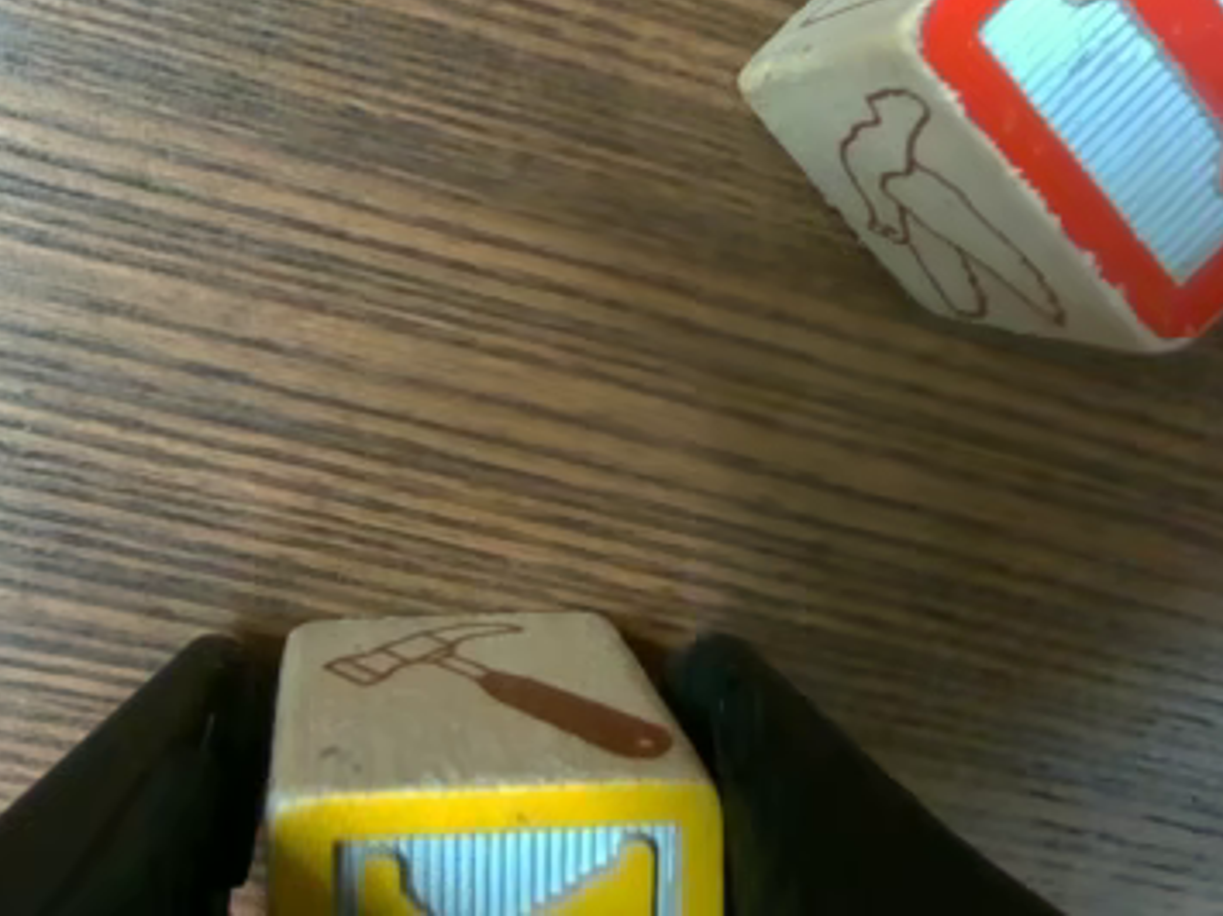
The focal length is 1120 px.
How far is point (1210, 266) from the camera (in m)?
0.072
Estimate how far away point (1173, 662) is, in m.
0.109
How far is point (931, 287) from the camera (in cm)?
9.5
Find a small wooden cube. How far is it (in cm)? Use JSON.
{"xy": [487, 776], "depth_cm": 7.1}
